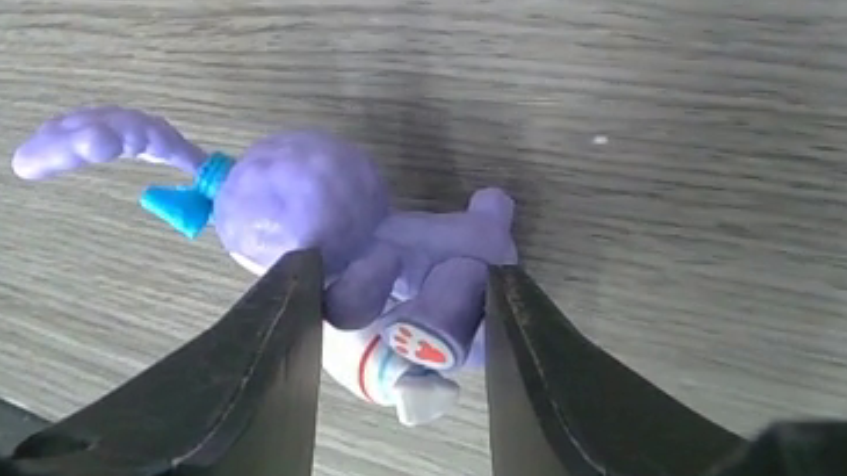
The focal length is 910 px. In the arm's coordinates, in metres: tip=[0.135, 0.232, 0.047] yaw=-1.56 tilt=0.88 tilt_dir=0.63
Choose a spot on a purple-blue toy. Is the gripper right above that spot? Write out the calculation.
Purple-blue toy: at (407, 272)
Going straight down, the gripper lands at: (402, 289)
Offset right in the image ~ -0.005 m
Offset up in the image ~ 0.000 m
Image right, in the arm's axes = (cos(yaw), sin(yaw)) = (cos(-1.56), sin(-1.56)) = (0.011, -1.000)
Image up, in the arm's axes = (-sin(yaw), cos(yaw)) = (1.000, 0.011)
Move = offset right * image right + offset up * image up = -0.005 * (0.011, -1.000) + 0.000 * (1.000, 0.011) = (0.000, 0.005) m
New position = tip + move = (0.135, 0.232) + (0.000, 0.005) = (0.135, 0.237) m
Length of the move = sqrt(0.000**2 + 0.005**2) = 0.005 m
Lined up (within 0.02 m)? 0.005 < 0.02, so yes
